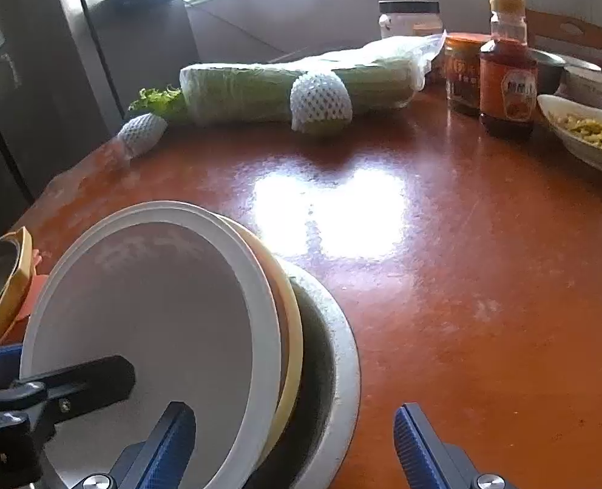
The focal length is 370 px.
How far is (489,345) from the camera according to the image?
157mm

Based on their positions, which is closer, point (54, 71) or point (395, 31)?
point (395, 31)

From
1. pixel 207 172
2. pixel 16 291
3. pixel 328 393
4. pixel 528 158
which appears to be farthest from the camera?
pixel 207 172

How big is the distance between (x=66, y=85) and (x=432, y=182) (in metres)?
0.960

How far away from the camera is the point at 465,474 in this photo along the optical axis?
71 mm

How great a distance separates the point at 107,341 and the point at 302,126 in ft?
0.936

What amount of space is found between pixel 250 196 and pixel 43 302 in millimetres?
201

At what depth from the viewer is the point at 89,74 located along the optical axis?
77.9 centimetres

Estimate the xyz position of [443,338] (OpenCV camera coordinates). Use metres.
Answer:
(0.068, 0.043, 0.166)

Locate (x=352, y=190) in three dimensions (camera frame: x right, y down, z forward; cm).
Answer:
(3.9, -4.2, 28.5)

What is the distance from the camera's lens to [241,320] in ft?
0.405

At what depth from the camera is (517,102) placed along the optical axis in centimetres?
30.7

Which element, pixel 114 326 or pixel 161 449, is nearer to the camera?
pixel 161 449

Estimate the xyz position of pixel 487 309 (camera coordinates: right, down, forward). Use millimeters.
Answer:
(97, 30, 175)

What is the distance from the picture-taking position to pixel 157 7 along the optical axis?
101.7cm

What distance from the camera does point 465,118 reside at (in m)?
0.388

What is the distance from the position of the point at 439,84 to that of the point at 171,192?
414mm

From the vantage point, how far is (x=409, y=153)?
326mm

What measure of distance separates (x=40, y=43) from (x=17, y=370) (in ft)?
3.259

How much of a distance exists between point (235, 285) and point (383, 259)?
4.71 inches

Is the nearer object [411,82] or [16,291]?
[16,291]

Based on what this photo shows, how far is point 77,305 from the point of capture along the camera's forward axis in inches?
5.09

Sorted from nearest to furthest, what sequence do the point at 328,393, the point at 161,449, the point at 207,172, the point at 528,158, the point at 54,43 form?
the point at 161,449 < the point at 328,393 < the point at 528,158 < the point at 207,172 < the point at 54,43
